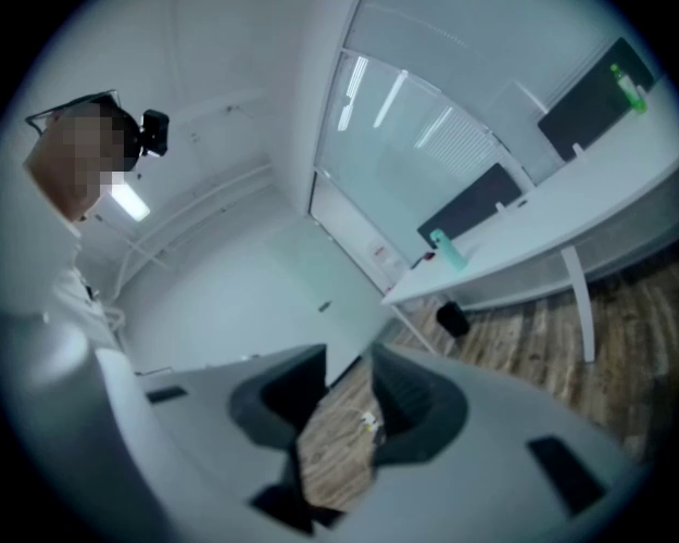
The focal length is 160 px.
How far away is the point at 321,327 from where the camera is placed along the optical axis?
2.23 meters

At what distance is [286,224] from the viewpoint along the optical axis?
2696 millimetres

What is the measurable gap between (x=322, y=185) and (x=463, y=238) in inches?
119.82

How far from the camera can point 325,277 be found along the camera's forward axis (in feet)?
7.91

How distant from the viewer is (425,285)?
0.91 m

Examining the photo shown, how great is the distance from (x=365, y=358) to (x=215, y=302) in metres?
2.37

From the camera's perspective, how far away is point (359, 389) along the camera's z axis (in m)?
1.74

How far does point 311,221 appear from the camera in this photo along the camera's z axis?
2.64 m

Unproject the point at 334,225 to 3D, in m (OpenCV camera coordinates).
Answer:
(-0.107, -0.898, 3.088)

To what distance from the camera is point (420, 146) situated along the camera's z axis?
2.851 ft

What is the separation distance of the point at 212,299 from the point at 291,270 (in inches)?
51.96

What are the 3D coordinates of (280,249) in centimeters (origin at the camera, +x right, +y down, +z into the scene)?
(-90.1, -33.9, 241.2)

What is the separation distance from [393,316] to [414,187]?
1912 mm

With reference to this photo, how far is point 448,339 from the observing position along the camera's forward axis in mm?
1355

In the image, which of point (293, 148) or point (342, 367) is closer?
point (293, 148)

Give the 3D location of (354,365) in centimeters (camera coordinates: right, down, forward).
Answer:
(21.7, 138.2, 220.6)

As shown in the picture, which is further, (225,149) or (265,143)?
(265,143)

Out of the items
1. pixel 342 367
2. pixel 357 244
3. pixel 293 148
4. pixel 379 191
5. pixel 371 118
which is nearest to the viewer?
pixel 371 118

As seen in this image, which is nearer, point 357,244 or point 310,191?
point 310,191

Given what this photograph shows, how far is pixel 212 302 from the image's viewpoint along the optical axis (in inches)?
82.84

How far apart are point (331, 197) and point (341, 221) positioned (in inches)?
23.59

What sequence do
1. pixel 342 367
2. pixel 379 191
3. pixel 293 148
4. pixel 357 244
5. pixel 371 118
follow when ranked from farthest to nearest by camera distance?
1. pixel 357 244
2. pixel 342 367
3. pixel 293 148
4. pixel 379 191
5. pixel 371 118

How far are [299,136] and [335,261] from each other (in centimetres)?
178.0
